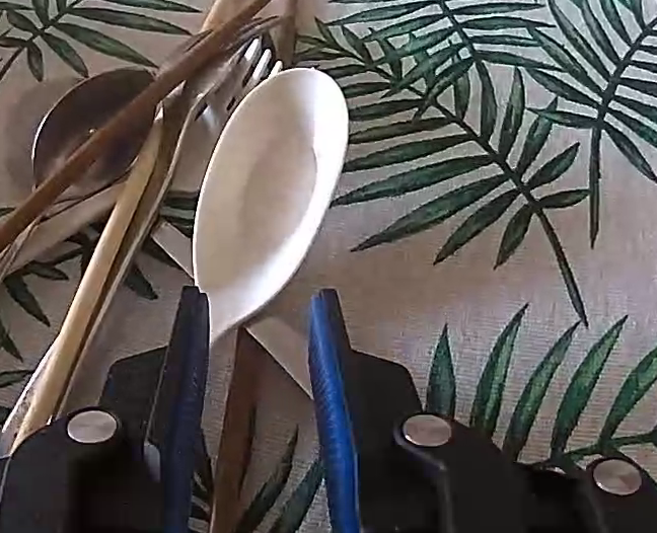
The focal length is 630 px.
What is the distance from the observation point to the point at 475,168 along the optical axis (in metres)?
0.167

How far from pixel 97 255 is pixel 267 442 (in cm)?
6.2

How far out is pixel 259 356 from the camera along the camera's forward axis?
14.5cm

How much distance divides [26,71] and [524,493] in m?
0.205

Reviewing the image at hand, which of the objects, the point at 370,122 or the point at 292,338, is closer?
the point at 292,338

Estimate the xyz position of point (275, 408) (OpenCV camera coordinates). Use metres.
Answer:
(-0.011, 0.033, 0.139)

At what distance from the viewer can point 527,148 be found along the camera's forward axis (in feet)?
0.556

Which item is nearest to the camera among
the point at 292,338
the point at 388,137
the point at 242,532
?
the point at 242,532

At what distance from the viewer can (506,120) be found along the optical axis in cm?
17.5

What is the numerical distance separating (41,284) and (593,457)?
0.476 feet

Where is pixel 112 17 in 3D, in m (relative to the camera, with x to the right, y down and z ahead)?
(-0.080, -0.091, 0.208)

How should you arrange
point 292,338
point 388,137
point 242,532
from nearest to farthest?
point 242,532 → point 292,338 → point 388,137

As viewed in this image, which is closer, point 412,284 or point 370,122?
point 412,284

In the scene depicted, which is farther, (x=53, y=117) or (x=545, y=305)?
(x=53, y=117)

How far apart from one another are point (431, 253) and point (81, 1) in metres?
0.168

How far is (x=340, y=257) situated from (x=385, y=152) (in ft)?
0.115

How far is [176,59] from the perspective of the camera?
174mm

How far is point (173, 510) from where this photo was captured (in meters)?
0.074

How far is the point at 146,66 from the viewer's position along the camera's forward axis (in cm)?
19.4

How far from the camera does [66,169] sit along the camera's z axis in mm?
158

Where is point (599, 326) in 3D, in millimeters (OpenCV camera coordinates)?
(67, 17, 143)

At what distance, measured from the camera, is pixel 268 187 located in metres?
0.144

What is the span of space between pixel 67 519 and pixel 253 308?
0.250ft
